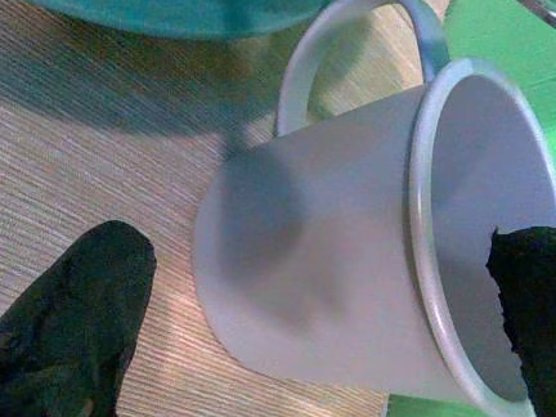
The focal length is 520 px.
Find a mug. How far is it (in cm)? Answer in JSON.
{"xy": [344, 233], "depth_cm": 11.2}
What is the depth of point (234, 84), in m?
0.165
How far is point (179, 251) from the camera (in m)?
0.145
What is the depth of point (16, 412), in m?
0.059
